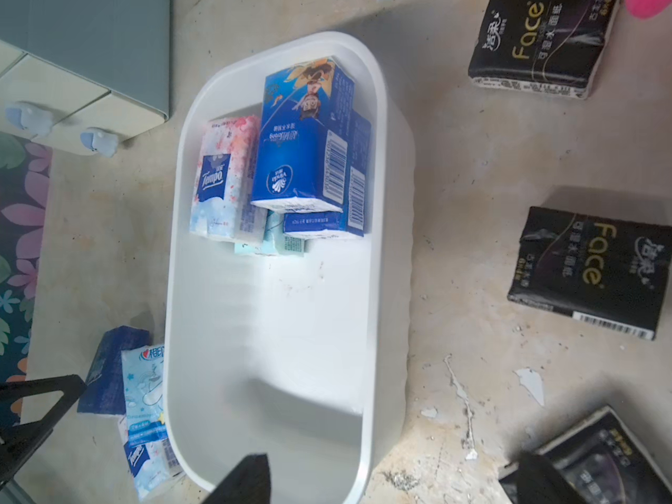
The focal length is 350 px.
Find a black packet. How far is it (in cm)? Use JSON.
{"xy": [543, 35], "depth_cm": 17.5}
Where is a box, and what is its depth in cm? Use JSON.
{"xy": [308, 92], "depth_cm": 19.3}
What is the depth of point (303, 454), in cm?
23.9
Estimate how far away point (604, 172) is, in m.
0.178
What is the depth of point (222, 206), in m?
0.217
